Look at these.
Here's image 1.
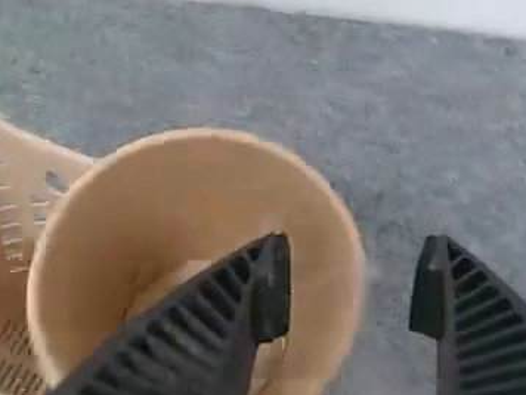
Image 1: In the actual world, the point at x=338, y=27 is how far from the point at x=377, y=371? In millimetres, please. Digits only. 239
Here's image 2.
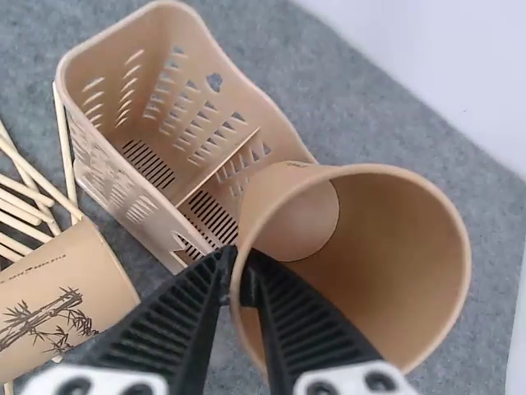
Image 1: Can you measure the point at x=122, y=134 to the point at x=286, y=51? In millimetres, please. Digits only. 125
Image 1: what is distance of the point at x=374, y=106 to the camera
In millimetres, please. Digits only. 443
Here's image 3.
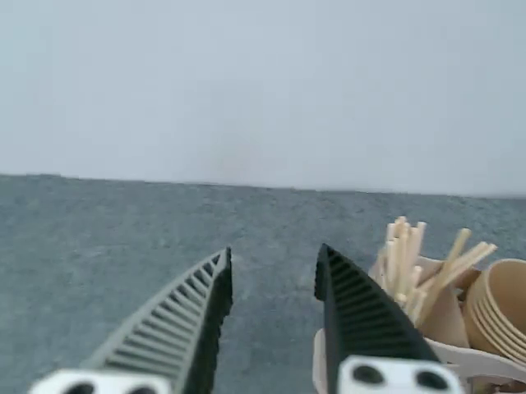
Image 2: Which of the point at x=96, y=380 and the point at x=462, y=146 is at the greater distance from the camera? point at x=462, y=146
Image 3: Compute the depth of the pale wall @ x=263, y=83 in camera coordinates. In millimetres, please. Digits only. 408
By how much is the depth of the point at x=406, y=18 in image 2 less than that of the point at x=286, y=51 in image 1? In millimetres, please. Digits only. 82
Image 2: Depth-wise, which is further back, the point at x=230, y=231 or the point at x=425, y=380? point at x=425, y=380
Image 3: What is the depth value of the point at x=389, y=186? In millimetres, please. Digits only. 548
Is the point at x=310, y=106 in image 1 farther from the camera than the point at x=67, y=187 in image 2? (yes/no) Yes.
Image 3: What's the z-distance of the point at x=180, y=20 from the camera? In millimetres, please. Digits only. 352
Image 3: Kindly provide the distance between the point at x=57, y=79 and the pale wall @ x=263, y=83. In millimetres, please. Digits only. 216
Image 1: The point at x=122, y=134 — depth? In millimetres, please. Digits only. 412
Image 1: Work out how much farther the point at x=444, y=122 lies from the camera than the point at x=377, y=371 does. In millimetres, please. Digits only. 81
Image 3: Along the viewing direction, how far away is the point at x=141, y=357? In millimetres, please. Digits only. 83
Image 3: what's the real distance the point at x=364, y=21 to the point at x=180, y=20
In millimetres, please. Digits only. 175
